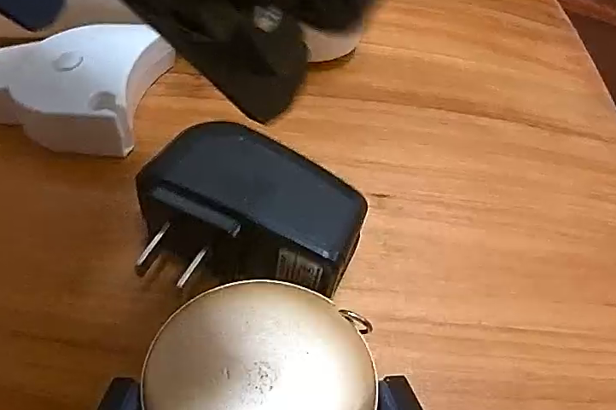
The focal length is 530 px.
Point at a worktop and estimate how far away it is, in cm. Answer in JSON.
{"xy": [467, 129], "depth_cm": 18.6}
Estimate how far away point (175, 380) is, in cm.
11.1
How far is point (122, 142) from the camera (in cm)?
16.5
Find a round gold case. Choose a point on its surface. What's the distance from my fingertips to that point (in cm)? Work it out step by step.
Where the fingertips would meet: pixel (266, 398), depth ≈ 12.9 cm
Round gold case: pixel (258, 391), depth ≈ 10.9 cm
Forward = object depth - fingertip depth = 10.9 - 12.9 = -2.0 cm
Right of the fingertips ≈ -0.2 cm
Down from the fingertips ≈ -0.7 cm
Distance = √(forward² + right² + down²) = √((-2.0)² + (-0.2)² + (-0.7)²) = 2.1 cm
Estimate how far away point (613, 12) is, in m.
0.85
